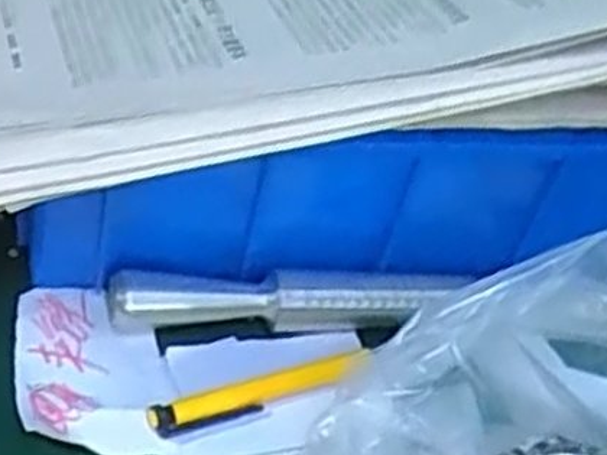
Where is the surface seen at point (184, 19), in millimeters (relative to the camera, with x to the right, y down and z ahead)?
(-40, -69, 356)

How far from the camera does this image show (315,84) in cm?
32.8

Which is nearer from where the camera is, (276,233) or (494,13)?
(494,13)

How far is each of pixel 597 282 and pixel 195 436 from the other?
0.454 ft

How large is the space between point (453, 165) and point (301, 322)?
0.079m

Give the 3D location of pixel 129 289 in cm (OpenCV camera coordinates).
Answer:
(-6.3, 2.2, 38.0)

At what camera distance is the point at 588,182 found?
40.2 cm

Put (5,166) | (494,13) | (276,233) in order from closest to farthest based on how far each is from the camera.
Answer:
(5,166)
(494,13)
(276,233)

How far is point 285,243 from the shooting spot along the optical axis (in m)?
0.401

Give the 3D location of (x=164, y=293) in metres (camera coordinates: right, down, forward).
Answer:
(-0.050, 0.024, 0.381)

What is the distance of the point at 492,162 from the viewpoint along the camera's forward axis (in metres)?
0.388

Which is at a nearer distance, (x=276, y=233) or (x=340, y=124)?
(x=340, y=124)

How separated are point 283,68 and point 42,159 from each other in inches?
3.18

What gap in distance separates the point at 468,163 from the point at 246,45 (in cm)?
9.6

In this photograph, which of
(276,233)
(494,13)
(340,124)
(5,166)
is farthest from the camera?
(276,233)

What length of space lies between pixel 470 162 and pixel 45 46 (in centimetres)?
15.3

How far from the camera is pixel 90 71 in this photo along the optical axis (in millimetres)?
325

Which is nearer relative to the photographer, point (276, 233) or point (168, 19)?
point (168, 19)

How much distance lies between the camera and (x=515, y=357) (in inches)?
14.63

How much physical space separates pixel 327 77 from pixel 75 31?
8.4 centimetres

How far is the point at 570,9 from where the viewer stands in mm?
356

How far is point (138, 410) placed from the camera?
35.6 centimetres

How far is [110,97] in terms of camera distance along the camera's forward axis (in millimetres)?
314
